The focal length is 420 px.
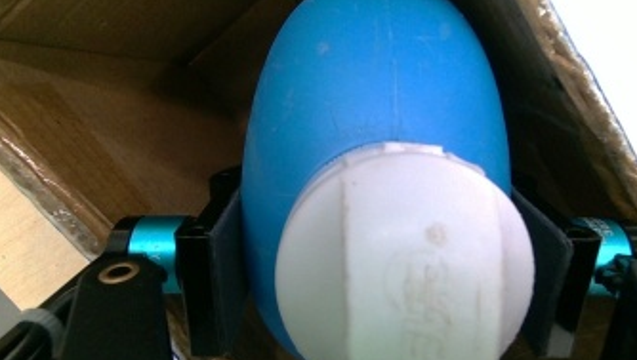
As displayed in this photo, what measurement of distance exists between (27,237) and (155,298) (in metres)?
0.24

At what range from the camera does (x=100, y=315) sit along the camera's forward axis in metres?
0.06

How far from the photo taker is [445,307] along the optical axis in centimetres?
5.2

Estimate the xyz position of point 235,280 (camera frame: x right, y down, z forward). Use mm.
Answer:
(-17, 21, 88)

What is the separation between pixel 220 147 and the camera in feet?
0.66

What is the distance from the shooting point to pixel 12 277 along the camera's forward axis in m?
0.26

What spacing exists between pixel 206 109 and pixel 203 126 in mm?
18

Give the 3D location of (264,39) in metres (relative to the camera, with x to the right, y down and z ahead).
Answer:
(-0.029, -0.076, 0.225)

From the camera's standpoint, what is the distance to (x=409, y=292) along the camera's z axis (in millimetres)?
53

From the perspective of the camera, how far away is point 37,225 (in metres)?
0.26

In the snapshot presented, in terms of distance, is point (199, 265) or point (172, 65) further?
point (172, 65)

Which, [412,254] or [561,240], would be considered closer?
[412,254]

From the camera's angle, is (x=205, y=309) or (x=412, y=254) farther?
(x=205, y=309)

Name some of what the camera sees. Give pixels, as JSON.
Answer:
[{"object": "blue bulb", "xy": [376, 92]}]

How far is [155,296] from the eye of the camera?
0.216 ft

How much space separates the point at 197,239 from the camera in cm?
7.6
